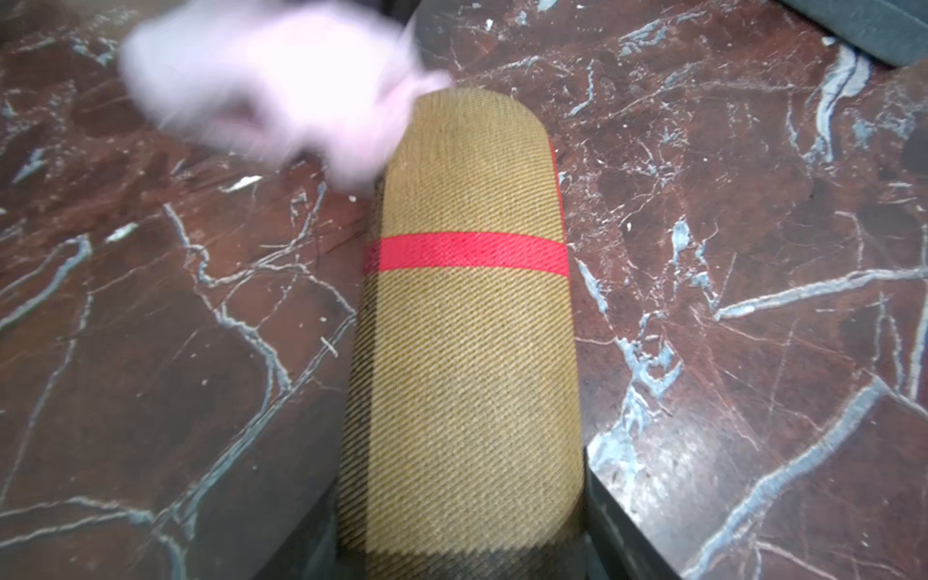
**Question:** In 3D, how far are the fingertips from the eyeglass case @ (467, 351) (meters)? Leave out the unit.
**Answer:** 0.042

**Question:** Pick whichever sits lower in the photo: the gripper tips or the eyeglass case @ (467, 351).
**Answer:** the gripper tips

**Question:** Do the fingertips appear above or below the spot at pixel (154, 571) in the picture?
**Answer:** above

